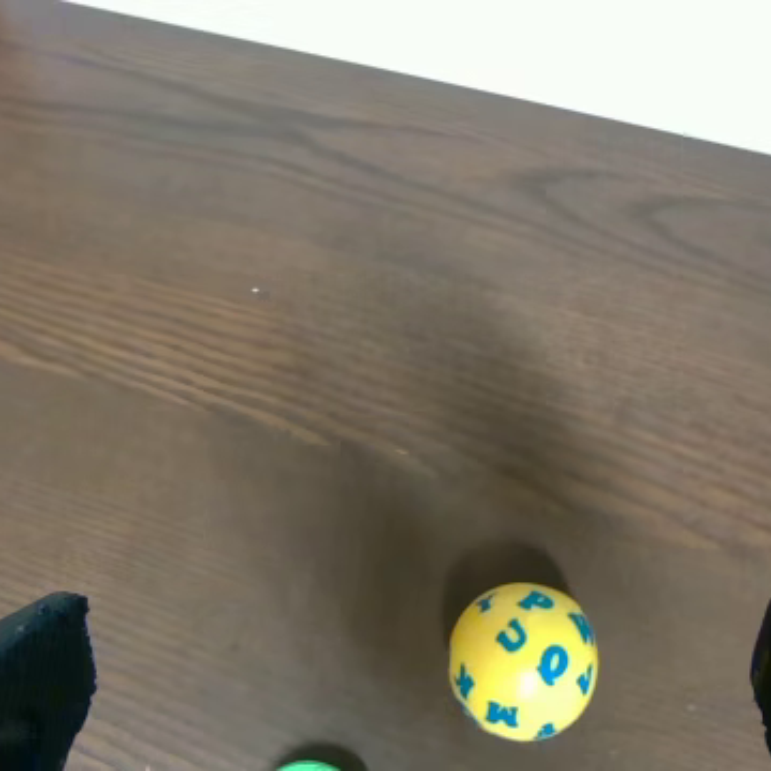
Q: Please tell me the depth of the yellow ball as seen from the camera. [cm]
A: 28.1 cm
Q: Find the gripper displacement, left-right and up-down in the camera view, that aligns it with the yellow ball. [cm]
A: right: 4.6 cm / down: 14.9 cm
